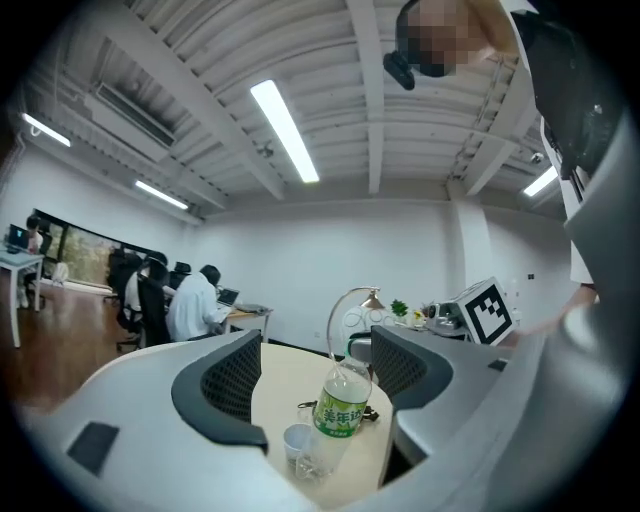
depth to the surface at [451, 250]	76.2 in
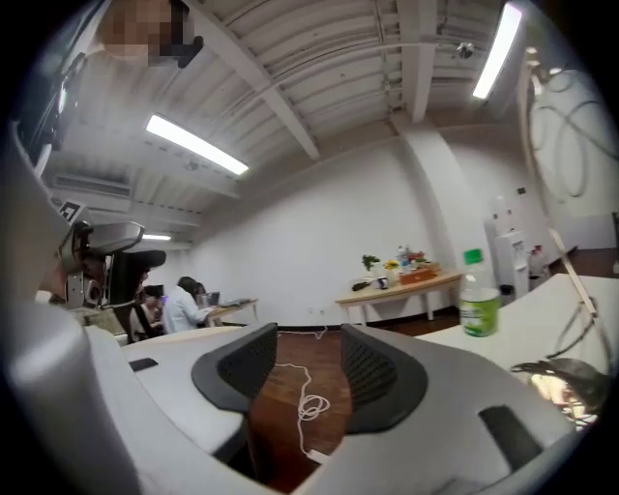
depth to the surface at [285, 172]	91.9 in
